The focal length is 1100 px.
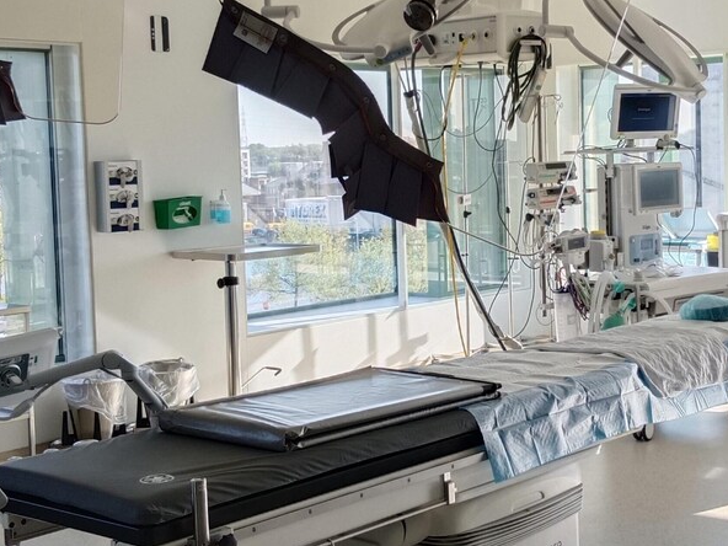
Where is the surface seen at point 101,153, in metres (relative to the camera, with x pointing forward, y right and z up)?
(5.97, -1.42, 0.65)

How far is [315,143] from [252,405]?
4446mm

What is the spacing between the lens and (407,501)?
2787 millimetres

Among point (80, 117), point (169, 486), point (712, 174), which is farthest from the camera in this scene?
point (712, 174)

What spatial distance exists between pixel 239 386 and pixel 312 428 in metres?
3.58

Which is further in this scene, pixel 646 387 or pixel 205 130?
pixel 205 130

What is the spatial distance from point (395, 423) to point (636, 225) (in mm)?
3555

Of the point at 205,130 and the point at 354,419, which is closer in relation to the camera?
the point at 354,419

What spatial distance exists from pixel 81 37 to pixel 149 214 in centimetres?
327

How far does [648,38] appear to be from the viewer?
3592 mm

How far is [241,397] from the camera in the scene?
3.18 metres

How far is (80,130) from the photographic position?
5935 mm

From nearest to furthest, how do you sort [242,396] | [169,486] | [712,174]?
[169,486], [242,396], [712,174]

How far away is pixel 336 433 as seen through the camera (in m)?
2.72

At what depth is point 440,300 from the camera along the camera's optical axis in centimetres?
797

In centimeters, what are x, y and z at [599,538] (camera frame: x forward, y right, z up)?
(423, 91, -102)

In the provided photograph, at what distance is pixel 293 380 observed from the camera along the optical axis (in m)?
6.92

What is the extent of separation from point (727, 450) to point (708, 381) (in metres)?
1.46

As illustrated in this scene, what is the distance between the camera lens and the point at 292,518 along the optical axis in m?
2.50

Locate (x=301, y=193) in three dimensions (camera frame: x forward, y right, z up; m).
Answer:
(7.25, -0.41, 0.52)

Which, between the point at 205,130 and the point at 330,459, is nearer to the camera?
the point at 330,459

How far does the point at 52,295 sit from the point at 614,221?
310cm

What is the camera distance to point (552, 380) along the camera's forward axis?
11.4ft
